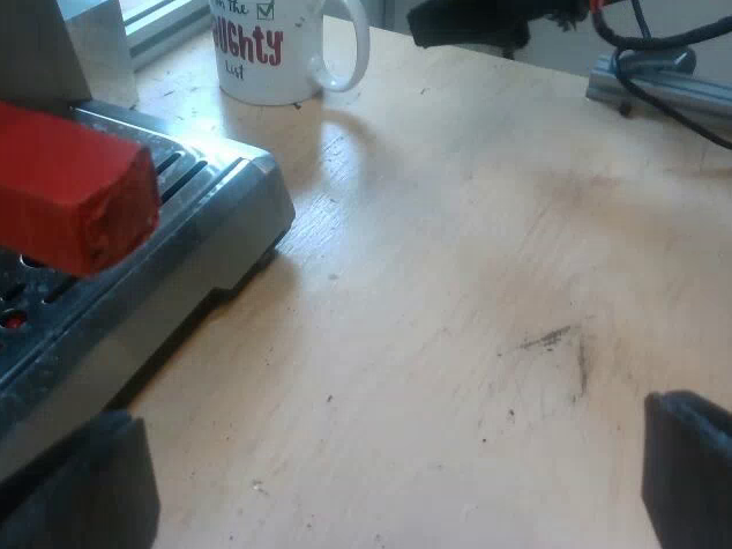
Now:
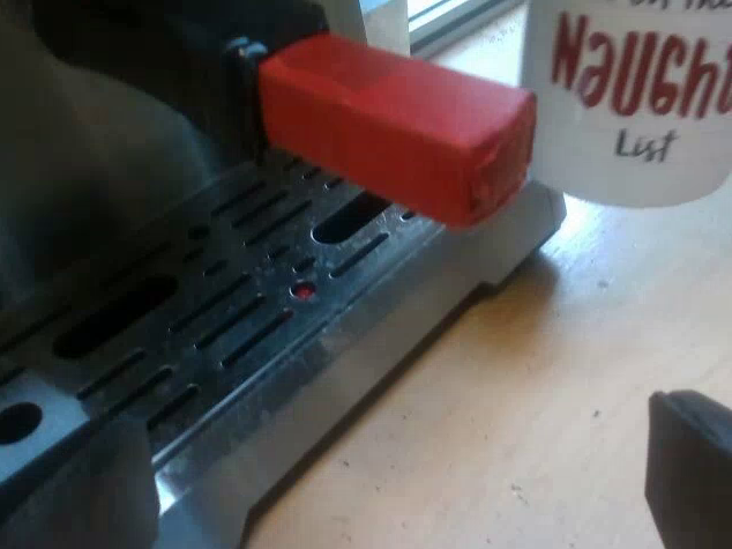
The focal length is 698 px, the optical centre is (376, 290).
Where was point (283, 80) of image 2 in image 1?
out of view
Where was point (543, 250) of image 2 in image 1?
[278, 249]
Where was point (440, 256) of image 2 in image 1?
[164, 268]
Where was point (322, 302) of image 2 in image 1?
[35, 330]
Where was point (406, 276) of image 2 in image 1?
[129, 293]
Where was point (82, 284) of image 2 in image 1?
out of view
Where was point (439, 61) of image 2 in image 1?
[167, 61]
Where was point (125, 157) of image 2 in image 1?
out of view
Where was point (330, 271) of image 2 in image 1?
[43, 296]
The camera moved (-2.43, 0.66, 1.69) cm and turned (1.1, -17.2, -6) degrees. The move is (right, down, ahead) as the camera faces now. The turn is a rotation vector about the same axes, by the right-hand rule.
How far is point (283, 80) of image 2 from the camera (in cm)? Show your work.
Match in image 1: out of view, so can't triangulate
Depth ≈ 12.1 cm
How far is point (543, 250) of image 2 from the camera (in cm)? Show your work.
Match in image 1: (278, 249)
Lens distortion: small
With the camera's turn undone = (278, 249) rotated by (-1.1, 17.2, 6) degrees = (493, 263)
Parallax in x = 493 - 543 = -50 px
Pixels from centre = 493 - 376 = 117 px
Depth = (focal length · move right - pixels from centre · move ahead) / parallax = (698 · (-2.43) - 117 · 1.69) / (-50) = (-1696.14 - 197.73) / (-50) = -1893.87 / (-50) = 37.9 cm
